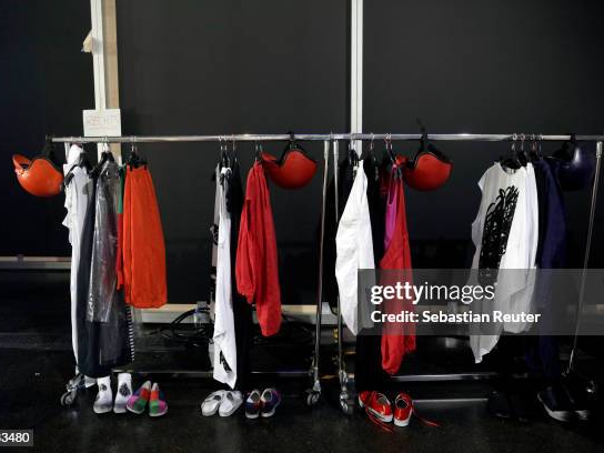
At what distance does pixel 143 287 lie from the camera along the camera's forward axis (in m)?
1.95

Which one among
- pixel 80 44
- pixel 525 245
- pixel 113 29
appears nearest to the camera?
pixel 525 245

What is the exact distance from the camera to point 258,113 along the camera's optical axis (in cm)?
303

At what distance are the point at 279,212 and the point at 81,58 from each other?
10.0 feet

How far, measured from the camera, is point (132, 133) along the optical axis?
306 cm

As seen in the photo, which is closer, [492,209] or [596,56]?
[492,209]

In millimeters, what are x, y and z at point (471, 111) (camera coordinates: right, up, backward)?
(1241, 844, -3010)

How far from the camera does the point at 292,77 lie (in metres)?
3.00

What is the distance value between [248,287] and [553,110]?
105 inches

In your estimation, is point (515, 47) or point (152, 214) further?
point (515, 47)

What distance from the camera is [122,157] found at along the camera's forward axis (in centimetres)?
304

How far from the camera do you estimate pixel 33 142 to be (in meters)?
4.55

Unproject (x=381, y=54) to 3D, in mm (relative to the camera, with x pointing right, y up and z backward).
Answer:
(573, 1242, -2959)

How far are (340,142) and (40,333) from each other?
8.90ft

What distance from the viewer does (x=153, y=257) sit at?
200 cm

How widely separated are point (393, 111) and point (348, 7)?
0.81 meters

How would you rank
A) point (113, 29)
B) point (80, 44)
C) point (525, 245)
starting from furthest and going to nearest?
point (80, 44)
point (113, 29)
point (525, 245)

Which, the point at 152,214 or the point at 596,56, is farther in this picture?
the point at 596,56

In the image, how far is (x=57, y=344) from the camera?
2.92m

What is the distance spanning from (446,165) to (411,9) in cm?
165

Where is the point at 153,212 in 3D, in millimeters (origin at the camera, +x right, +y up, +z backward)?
(-737, 69, -2017)

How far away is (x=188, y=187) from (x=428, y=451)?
234 cm

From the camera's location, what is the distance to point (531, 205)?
1902mm
